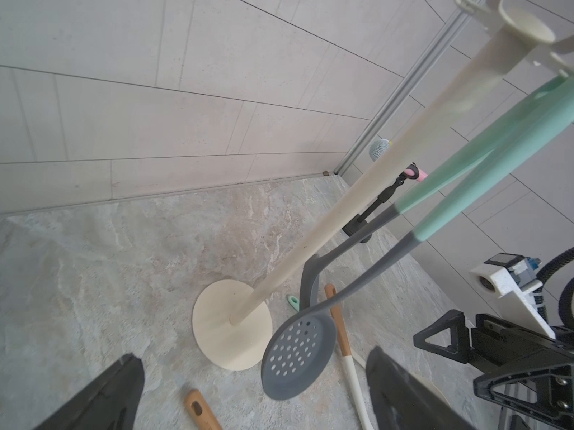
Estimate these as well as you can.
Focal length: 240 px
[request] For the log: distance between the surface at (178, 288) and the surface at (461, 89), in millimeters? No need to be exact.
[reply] 389 millimeters.
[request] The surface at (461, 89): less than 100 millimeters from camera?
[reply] No.
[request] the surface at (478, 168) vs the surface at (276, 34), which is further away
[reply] The surface at (276, 34).
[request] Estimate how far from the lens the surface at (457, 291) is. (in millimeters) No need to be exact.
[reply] 810 millimeters.
